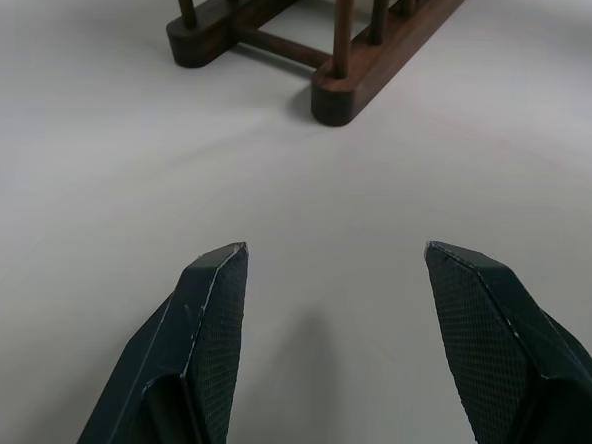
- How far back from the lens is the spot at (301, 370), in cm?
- Its depth is about 12.1cm.
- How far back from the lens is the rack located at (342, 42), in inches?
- Around 7.0in.
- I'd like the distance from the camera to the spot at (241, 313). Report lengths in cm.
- That's 9.9cm.
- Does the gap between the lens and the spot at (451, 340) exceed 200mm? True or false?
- False
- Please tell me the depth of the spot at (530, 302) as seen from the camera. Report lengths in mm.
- It's roughly 69mm from the lens.
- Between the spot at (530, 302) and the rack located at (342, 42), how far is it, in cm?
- Straight line: 14.5cm.
